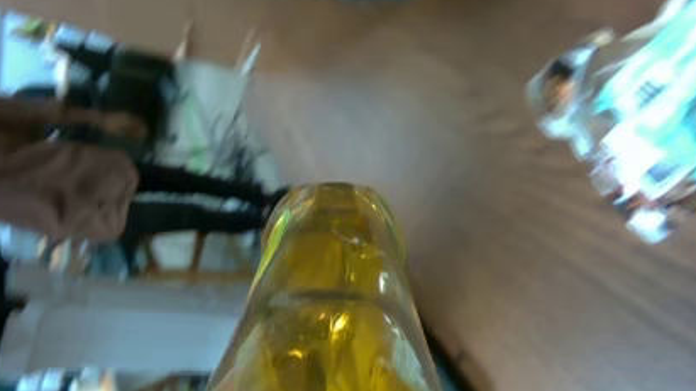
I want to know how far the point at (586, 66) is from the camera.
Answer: 36.9 cm
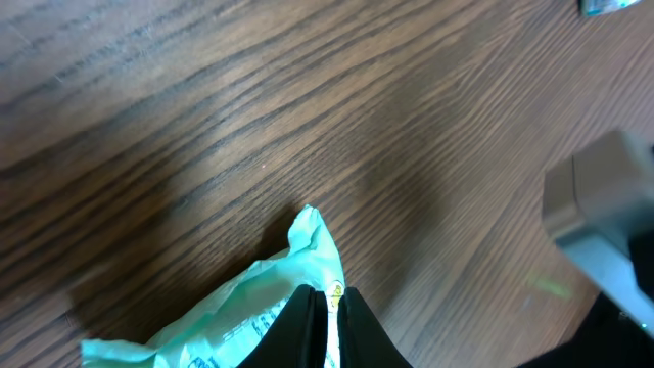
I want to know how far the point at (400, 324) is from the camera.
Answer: 17.6 cm
